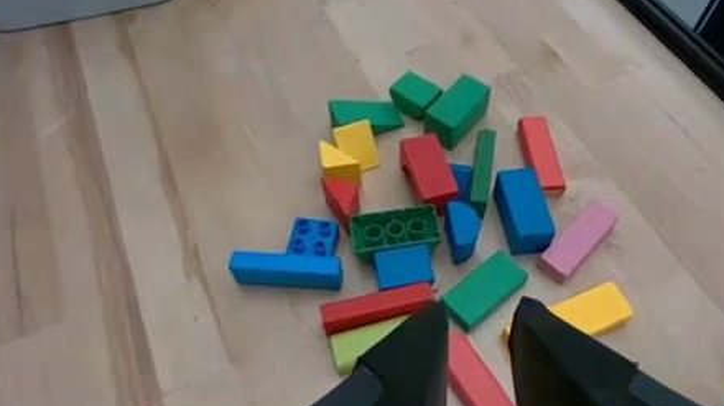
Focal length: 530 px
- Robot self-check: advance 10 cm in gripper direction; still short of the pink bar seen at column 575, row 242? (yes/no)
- Yes.
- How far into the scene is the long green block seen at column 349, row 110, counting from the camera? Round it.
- 46 cm.
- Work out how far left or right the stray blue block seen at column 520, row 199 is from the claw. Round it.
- 5 cm right.
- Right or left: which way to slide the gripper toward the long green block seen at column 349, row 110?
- Left.
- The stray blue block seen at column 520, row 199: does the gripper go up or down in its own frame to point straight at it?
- Down.
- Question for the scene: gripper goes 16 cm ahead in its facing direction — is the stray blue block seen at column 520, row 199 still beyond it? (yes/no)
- Yes.
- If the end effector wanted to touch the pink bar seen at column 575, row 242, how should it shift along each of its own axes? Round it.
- 10 cm right, then 10 cm down, then 28 cm forward.
